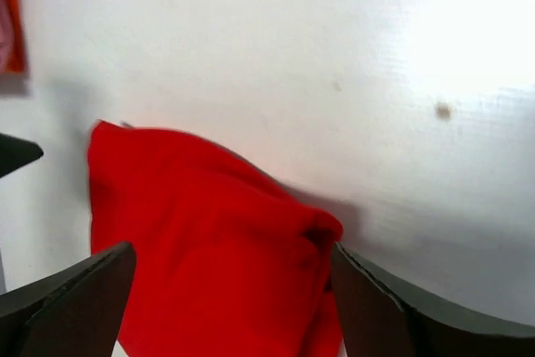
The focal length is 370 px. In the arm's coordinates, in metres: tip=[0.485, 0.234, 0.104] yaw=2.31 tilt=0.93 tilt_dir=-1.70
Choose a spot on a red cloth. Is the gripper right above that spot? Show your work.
Red cloth: at (231, 332)
Going straight down, the gripper lands at: (304, 224)
Error right in the picture ≈ -0.063 m
Error up in the picture ≈ -0.093 m
Picture right, in the arm's axes = (cos(yaw), sin(yaw)) = (cos(2.31), sin(2.31)) = (-0.674, 0.739)
Picture up, in the arm's axes = (-sin(yaw), cos(yaw)) = (-0.739, -0.674)
Move = error right × picture right + error up × picture up = -0.063 × (-0.674, 0.739) + (-0.093) × (-0.739, -0.674) = (0.111, 0.016) m
Target = tip + move = (0.485, 0.234) + (0.111, 0.016) = (0.596, 0.250) m
Distance to move = √(0.111² + 0.016²) = 0.112 m
Lined up (within 0.02 m)? 0.112 ≥ 0.02, so no
